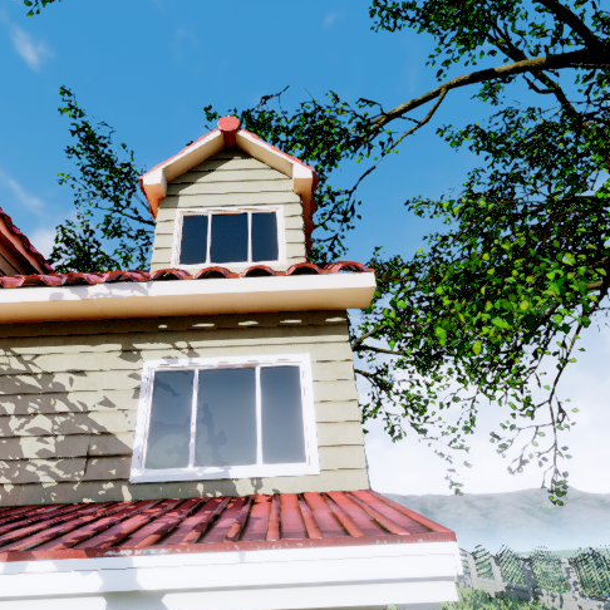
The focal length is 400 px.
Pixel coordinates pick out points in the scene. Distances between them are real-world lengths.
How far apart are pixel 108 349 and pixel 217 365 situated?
137 cm

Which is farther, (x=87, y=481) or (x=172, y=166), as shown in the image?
(x=172, y=166)

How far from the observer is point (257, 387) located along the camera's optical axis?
4624mm

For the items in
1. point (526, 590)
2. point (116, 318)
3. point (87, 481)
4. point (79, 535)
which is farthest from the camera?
point (526, 590)

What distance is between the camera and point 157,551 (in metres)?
1.99

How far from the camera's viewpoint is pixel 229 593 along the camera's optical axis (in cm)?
197

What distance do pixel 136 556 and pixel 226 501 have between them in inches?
65.6

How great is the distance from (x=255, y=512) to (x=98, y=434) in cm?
226

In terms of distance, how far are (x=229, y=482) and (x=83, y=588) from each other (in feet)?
7.25

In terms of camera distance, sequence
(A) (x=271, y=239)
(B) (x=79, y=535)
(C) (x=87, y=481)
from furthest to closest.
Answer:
(A) (x=271, y=239), (C) (x=87, y=481), (B) (x=79, y=535)

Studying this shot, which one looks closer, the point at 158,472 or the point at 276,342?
the point at 158,472

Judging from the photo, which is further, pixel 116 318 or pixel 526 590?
pixel 526 590

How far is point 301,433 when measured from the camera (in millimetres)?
4394

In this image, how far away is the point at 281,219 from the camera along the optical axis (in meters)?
5.94

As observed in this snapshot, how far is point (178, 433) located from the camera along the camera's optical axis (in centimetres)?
431

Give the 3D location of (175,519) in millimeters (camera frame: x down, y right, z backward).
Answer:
(1559, -949, -2751)

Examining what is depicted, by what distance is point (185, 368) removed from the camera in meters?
4.70

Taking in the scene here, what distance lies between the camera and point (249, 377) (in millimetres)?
4711

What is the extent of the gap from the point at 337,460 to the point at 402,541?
2164 millimetres

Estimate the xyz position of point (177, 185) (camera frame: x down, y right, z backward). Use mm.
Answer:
(-1823, -1976, -6214)

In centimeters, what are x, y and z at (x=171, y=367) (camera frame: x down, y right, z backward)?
(75, -161, -468)

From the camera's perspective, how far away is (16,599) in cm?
189

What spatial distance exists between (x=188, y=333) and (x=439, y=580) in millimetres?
3754
